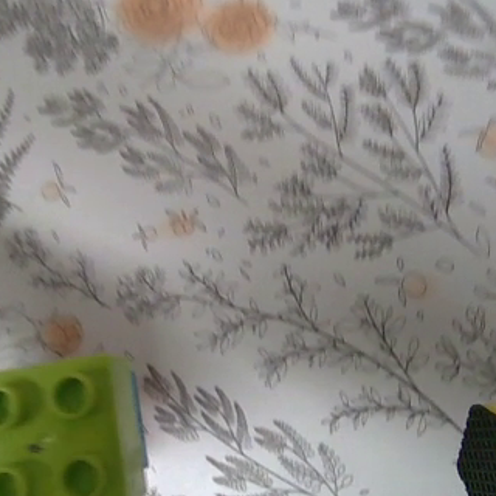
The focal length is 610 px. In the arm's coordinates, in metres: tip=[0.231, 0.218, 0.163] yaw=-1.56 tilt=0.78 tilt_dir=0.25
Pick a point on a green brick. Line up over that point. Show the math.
Green brick: pixel (61, 454)
Spot straight below the gripper: (255, 417)
Error right in the image: about -0.028 m
Error up in the image: about -0.004 m
Image right, in the arm's axes = (cos(yaw), sin(yaw)) = (cos(-1.56), sin(-1.56)) = (0.011, -1.000)
Image up, in the arm's axes = (-sin(yaw), cos(yaw)) = (1.000, 0.011)
Move = error right * image right + error up * image up = -0.028 * (0.011, -1.000) + (-0.004) * (1.000, 0.011) = (-0.004, 0.028) m
Goal = tip + move = (0.231, 0.218) + (-0.004, 0.028) = (0.227, 0.246) m
Length of the move = sqrt((-0.004)^2 + 0.028^2) = 0.028 m
Already lined up (within 0.02 m)? 0.028 >= 0.02, so no
